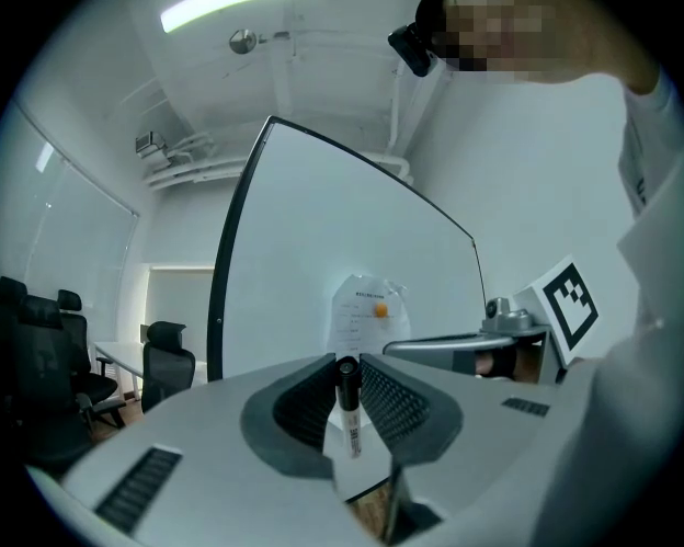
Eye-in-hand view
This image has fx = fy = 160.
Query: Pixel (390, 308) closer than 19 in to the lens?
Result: Yes
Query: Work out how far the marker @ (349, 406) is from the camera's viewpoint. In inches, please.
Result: Approximately 4 in.
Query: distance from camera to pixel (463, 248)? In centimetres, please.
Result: The camera is 71 cm from pixel (463, 248).
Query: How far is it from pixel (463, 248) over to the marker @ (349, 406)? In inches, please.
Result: Approximately 35 in.
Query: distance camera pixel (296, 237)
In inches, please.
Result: The camera is 11 in from pixel (296, 237).
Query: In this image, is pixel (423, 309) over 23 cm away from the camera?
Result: Yes
